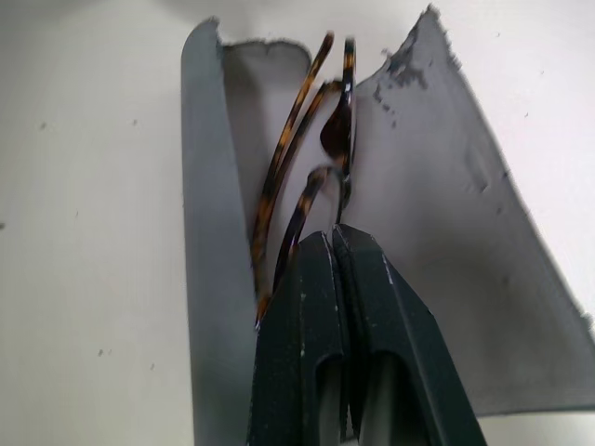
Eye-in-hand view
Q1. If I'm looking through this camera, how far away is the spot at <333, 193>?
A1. 12.2 cm.

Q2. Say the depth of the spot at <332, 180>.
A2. 12.3 cm.

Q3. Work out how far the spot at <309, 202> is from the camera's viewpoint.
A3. 11.7 cm.

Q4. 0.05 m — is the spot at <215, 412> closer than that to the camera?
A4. No.

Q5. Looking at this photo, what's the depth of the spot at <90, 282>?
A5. 13.0 cm.

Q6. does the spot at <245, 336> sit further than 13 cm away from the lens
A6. No.

